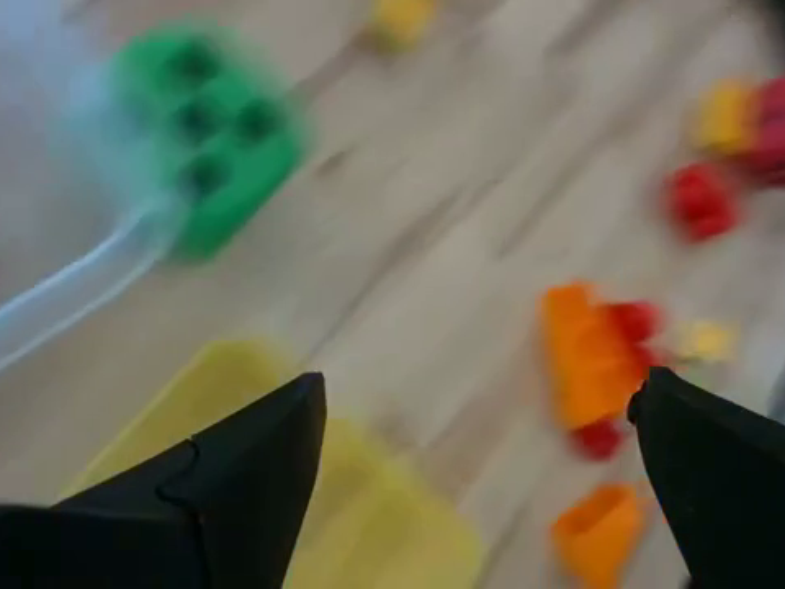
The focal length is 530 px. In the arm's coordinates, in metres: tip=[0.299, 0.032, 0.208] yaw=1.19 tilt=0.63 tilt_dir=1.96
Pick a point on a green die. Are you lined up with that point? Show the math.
Green die: at (203, 100)
Going straight down, the gripper lands at: (273, 358)
Gap right in the image ≈ -0.047 m
Gap up in the image ≈ 0.109 m
Image right, in the arm's axes = (cos(yaw), sin(yaw)) = (cos(1.19), sin(1.19)) = (0.372, 0.928)
Image up, in the arm's axes = (-sin(yaw), cos(yaw)) = (-0.928, 0.372)
Move = gap right × image right + gap up × image up = -0.047 × (0.372, 0.928) + 0.109 × (-0.928, 0.372) = (-0.119, -0.003) m
New position = tip + move = (0.299, 0.032) + (-0.119, -0.003) = (0.180, 0.029) m
Length of the move = √((-0.119)² + (-0.003)²) = 0.119 m
Lined up (within 0.02 m)? 0.119 ≥ 0.02, so no
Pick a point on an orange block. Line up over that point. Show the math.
Orange block: at (592, 360)
Going straight down, the gripper lands at: (273, 358)
Gap right in the image ≈ 0.202 m
Gap up in the image ≈ -0.004 m
Image right, in the arm's axes = (cos(yaw), sin(yaw)) = (cos(1.19), sin(1.19)) = (0.372, 0.928)
Image up, in the arm's axes = (-sin(yaw), cos(yaw)) = (-0.928, 0.372)
Move = gap right × image right + gap up × image up = 0.202 × (0.372, 0.928) + (-0.004) × (-0.928, 0.372) = (0.079, 0.186) m
New position = tip + move = (0.299, 0.032) + (0.079, 0.186) = (0.378, 0.218) m
Length of the move = √(0.079² + 0.186²) = 0.202 m
Lined up before moving (within 0.02 m)? 0.202 ≥ 0.02, so no
